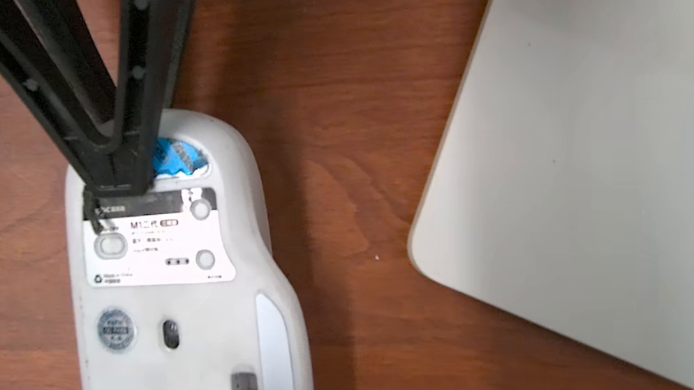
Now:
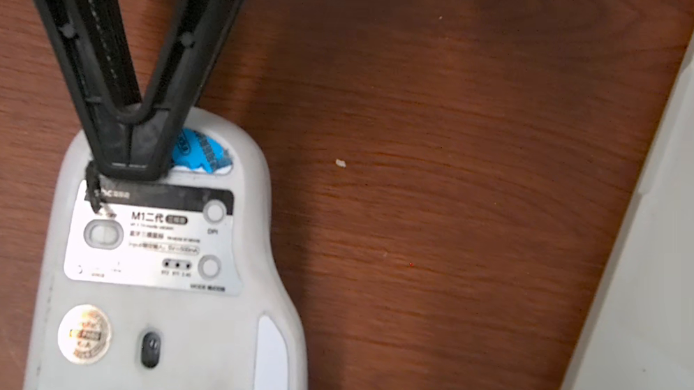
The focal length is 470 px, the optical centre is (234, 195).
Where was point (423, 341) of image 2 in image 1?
[343, 72]
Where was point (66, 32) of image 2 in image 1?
moved
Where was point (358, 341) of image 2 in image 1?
[288, 86]
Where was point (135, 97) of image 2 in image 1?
moved
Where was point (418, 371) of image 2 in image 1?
[341, 97]
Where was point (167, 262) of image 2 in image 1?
moved
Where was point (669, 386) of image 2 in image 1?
[551, 50]
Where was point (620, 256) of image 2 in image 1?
out of view
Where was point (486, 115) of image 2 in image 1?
out of view
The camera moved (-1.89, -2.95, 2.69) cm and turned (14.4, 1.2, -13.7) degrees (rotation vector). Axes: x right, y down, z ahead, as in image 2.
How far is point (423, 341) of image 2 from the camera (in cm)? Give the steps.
Same point in image 1: (343, 72)
Lens distortion: small, but non-square pixels can throw off triangulation
Depth ≈ 14.0 cm
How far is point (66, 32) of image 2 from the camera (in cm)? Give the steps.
Same point in image 1: it moved, so can't triangulate
Depth ≈ 10.1 cm
